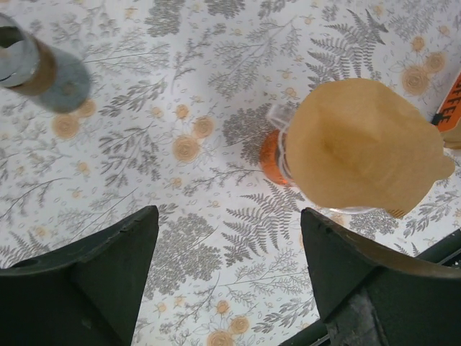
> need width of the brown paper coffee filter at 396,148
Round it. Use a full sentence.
The brown paper coffee filter at 396,148 measures 4in across.
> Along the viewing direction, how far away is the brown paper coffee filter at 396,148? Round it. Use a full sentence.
The camera is separated from the brown paper coffee filter at 396,148 by 8in.
